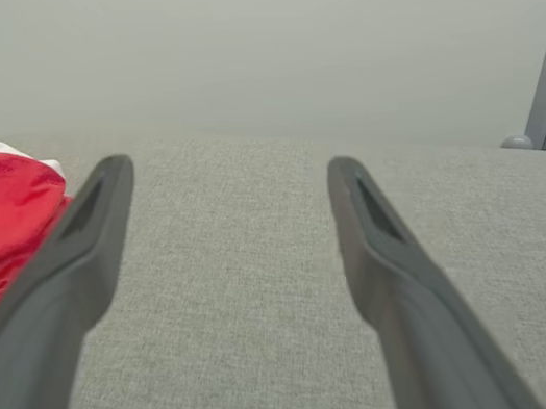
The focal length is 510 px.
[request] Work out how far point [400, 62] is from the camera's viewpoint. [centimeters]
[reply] 67.1
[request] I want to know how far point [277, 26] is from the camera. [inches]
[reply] 26.1
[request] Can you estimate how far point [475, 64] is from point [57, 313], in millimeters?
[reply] 687
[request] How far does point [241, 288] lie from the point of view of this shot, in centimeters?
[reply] 27.8
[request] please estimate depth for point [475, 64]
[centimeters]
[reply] 66.0
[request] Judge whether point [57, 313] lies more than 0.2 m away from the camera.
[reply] no
